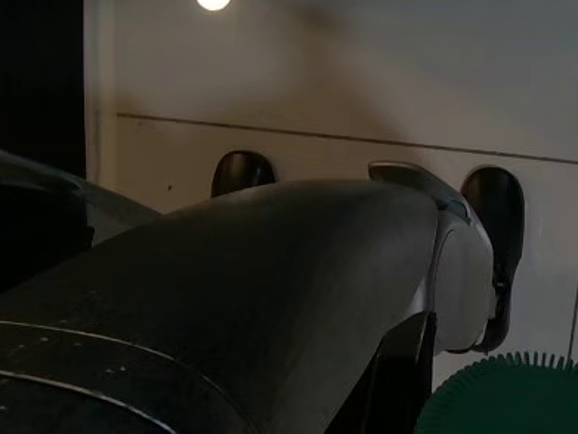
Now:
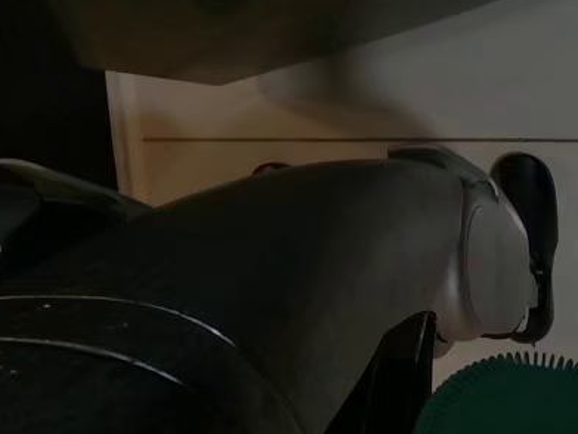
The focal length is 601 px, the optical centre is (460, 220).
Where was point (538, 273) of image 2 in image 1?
[499, 285]
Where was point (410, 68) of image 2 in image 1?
[391, 71]
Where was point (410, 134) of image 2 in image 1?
[386, 136]
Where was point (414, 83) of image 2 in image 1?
[394, 87]
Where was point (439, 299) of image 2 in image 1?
hidden
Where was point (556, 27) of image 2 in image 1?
[539, 46]
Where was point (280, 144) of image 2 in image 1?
[253, 133]
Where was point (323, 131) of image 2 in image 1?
[298, 125]
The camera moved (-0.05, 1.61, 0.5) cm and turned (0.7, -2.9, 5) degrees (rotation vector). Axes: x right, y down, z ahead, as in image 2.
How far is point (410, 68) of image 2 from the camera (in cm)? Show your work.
Match in image 1: (391, 71)
Lens distortion: small
Without the rotation = (391, 71) rotated by (-0.7, 2.9, -5) degrees = (410, 85)
Disparity in y = 85 - 68 = 17 px
Pixels from centre = 85 - 220 = -135 px
Depth = (focal length * move down - pixels from centre * move ahead) / disparity = (601 * 1.61 - (-135) * 0.5) / 17 = (967.61 - (-67.5)) / 17 = 1035.11 / 17 = 60.9 cm
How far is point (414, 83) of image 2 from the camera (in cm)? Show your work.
Match in image 1: (394, 87)
Lens distortion: small
Without the rotation = (394, 87) rotated by (-0.7, 2.9, -5) degrees = (414, 100)
Disparity in y = 100 - 83 = 17 px
Pixels from centre = 100 - 220 = -120 px
Depth = (focal length * move down - pixels from centre * move ahead) / disparity = (601 * 1.61 - (-120) * 0.5) / 17 = (967.61 - (-60)) / 17 = 1027.61 / 17 = 60.4 cm
